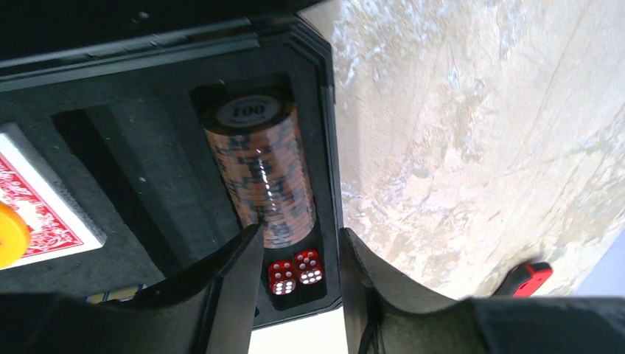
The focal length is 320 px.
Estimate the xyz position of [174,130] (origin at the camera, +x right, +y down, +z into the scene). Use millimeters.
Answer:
(-68, -23, 152)

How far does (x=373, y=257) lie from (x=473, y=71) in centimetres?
15.9

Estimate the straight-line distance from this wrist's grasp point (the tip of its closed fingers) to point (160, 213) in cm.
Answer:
8.7

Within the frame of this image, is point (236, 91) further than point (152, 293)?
Yes

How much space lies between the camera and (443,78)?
7.88 inches

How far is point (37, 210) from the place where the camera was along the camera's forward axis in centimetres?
13.2

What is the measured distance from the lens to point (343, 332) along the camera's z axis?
0.39 metres

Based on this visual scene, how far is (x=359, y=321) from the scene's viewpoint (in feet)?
0.26

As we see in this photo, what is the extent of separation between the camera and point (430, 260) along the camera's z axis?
330mm

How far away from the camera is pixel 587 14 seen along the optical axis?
0.631 feet

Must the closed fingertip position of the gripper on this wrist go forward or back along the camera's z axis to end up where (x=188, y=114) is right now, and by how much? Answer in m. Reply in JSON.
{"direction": "back", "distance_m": 0.022}

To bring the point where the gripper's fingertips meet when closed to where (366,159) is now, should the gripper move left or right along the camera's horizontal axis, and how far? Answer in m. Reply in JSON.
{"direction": "right", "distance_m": 0.043}

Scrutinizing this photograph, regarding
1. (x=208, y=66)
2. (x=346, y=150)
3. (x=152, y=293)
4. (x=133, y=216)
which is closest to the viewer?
(x=152, y=293)

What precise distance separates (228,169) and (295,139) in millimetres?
31

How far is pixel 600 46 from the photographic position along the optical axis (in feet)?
0.68

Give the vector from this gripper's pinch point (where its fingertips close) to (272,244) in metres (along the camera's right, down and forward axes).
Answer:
(-0.015, 0.009, 0.013)

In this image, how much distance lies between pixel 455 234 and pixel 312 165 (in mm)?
215

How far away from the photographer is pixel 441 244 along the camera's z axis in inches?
12.44

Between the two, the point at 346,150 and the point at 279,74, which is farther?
the point at 346,150

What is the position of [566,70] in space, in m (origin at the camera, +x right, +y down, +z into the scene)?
(0.170, -0.074, 0.215)

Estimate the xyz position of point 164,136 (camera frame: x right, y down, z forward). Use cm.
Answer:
(-7.3, -2.0, 15.3)

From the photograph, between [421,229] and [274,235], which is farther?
[421,229]

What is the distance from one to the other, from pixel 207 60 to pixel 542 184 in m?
0.30

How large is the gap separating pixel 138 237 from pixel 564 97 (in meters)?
0.29

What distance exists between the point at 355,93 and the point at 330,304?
15.6 cm

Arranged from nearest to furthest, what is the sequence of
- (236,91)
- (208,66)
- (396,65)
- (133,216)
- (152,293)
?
(152,293) → (208,66) → (236,91) → (133,216) → (396,65)

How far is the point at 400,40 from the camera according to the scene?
17.9 centimetres
